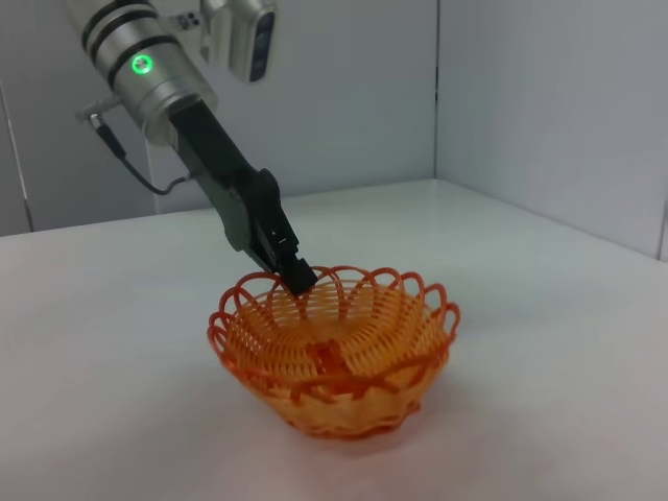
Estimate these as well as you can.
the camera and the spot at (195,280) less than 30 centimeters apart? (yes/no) No
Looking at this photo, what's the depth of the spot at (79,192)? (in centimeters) Approximately 110.9 centimeters
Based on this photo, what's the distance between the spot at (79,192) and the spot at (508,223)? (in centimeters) Approximately 76.6 centimeters
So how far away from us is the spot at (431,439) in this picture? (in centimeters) Approximately 33.8 centimeters
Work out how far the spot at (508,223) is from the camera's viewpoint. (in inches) Approximately 27.1 inches
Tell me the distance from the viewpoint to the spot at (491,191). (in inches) Approximately 31.1 inches
